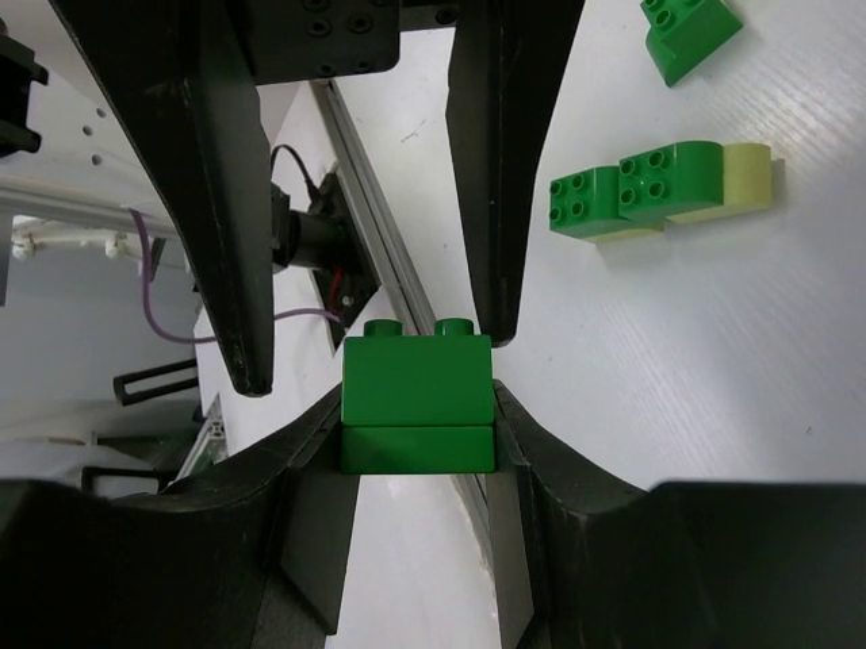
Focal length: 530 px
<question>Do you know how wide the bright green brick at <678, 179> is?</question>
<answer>3.4 cm</answer>
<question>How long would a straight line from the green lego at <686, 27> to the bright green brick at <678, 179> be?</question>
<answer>9.1 cm</answer>
